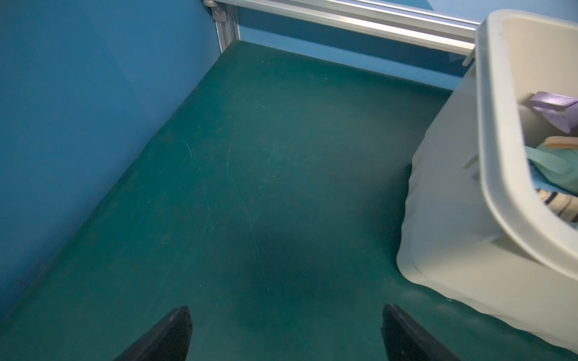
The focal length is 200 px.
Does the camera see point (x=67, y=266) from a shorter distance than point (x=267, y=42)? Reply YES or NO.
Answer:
YES
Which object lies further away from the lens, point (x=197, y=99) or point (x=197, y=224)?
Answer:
point (x=197, y=99)
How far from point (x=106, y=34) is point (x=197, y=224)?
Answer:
about 216 mm
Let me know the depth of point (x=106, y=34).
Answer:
about 217 mm
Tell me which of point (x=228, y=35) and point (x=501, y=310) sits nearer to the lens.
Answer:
point (x=501, y=310)
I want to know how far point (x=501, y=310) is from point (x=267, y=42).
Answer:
about 456 mm
